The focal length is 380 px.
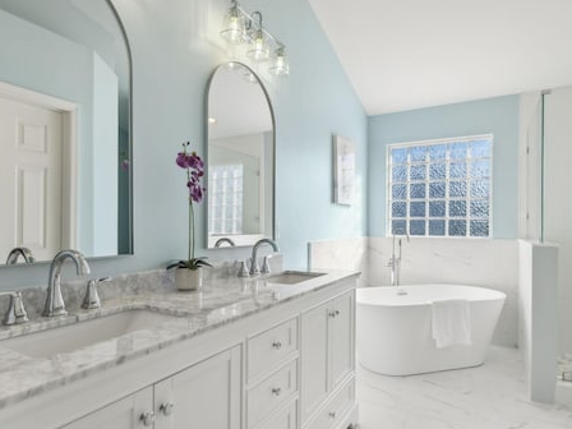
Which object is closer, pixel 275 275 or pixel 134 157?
pixel 134 157

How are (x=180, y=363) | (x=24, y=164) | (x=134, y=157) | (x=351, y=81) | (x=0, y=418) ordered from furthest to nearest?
(x=351, y=81) → (x=134, y=157) → (x=24, y=164) → (x=180, y=363) → (x=0, y=418)

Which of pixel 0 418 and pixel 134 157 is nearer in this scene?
pixel 0 418

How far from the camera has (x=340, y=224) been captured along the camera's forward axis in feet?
11.8

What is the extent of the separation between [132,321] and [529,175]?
3486mm

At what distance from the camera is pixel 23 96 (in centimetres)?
123

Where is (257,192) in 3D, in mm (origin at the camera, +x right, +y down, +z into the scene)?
(-177, -137, 2371)

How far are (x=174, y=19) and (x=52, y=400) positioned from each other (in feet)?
5.44

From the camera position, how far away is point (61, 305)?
1.22 m

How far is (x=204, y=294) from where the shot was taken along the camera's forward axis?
1.60 metres

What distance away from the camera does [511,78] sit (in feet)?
11.0

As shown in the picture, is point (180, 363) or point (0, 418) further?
point (180, 363)

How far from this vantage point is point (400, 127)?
4.19 meters

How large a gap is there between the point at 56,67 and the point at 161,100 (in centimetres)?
46

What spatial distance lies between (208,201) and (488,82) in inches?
117

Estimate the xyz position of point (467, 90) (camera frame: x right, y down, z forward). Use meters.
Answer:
(1.78, -1.21, 3.63)

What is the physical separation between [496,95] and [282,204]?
2.56 m

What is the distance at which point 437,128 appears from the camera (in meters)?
3.99

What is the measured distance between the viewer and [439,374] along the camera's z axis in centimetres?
292

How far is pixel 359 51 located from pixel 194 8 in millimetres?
1895

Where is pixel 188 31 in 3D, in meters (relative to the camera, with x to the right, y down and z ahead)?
(-0.47, -0.89, 1.88)

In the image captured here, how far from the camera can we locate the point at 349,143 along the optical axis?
12.2ft

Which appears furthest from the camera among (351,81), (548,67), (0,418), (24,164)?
(351,81)
